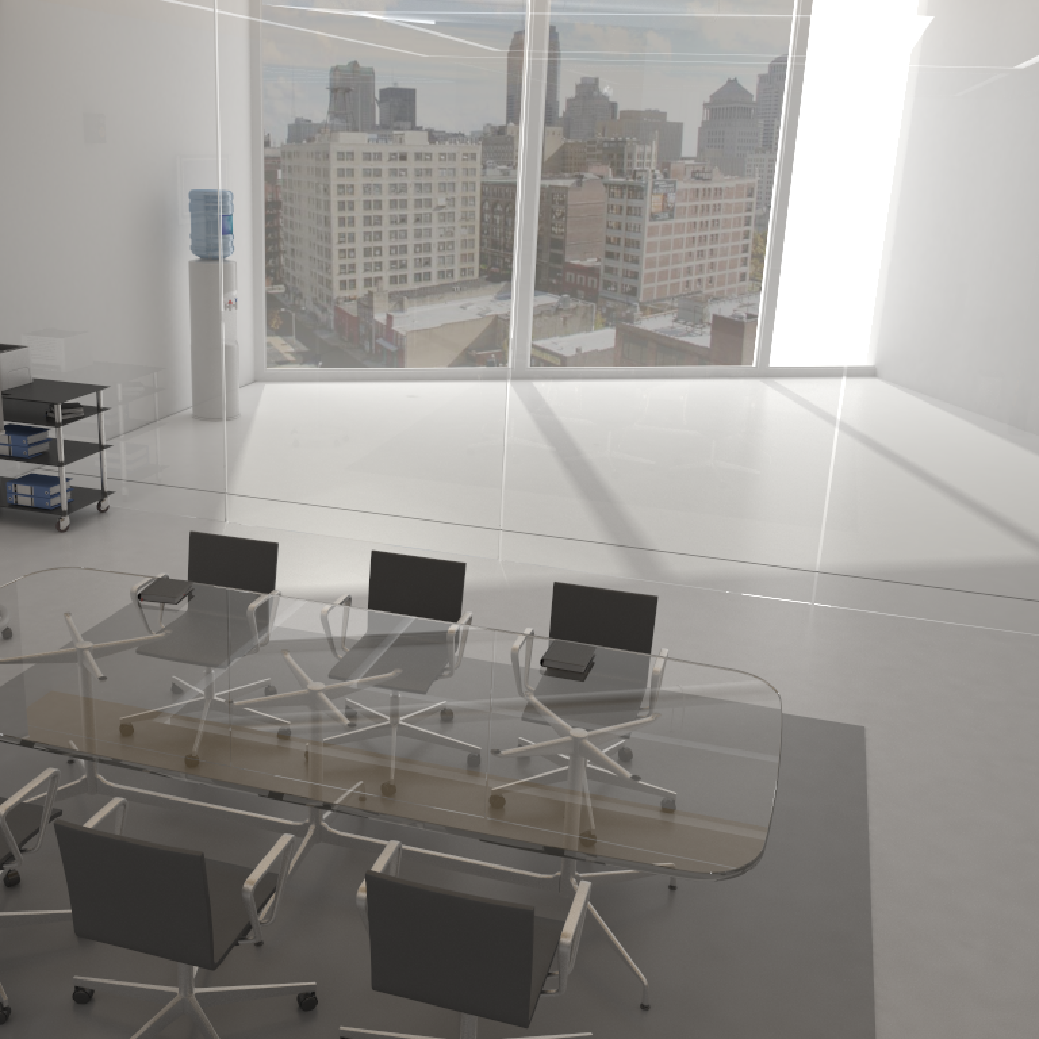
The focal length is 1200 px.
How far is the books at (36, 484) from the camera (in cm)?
776.2
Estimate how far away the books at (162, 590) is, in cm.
477.3
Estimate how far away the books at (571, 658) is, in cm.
431.2
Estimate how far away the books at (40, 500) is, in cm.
778.3
